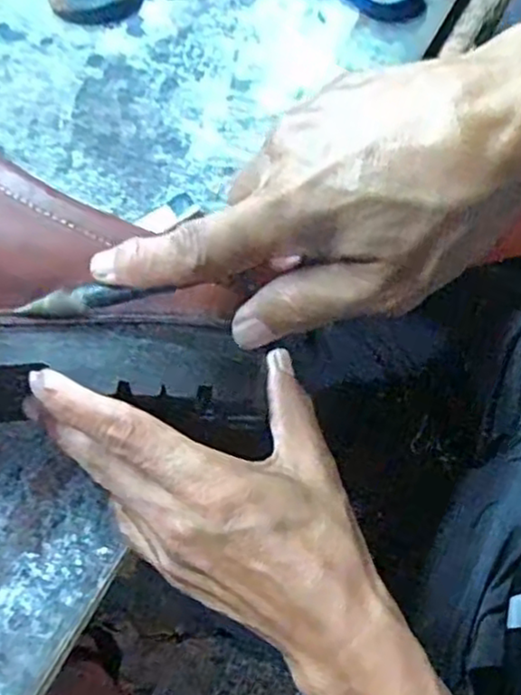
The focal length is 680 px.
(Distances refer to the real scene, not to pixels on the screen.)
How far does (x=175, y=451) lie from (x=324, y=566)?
0.074 meters

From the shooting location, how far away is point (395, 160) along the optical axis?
22.8cm

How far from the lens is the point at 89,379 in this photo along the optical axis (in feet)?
0.933

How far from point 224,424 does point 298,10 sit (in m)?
0.303

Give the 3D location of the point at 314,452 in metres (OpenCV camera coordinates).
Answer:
(0.024, 0.047, 0.295)

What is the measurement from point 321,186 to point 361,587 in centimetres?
15.4

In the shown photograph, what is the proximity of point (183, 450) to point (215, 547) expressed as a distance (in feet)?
0.131

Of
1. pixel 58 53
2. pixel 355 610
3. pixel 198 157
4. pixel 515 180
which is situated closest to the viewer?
pixel 515 180

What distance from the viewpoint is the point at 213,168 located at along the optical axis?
43.1 centimetres

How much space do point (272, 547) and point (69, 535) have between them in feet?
0.416

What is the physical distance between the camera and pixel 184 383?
0.948ft

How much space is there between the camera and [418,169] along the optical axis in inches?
8.87

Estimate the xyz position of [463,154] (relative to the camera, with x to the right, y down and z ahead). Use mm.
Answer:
(65, -60, 222)

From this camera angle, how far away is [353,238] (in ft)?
0.775

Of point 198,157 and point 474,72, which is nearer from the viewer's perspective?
point 474,72

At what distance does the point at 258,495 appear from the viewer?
0.874 feet

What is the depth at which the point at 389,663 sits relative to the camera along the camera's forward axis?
0.258m

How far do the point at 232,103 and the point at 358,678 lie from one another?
0.342 metres

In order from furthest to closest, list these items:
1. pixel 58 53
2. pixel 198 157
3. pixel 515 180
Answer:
pixel 58 53
pixel 198 157
pixel 515 180

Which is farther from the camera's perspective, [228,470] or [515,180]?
[228,470]

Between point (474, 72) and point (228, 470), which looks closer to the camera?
point (474, 72)

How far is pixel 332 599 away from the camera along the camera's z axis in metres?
0.261

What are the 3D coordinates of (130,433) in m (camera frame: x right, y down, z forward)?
(-0.048, 0.035, 0.273)
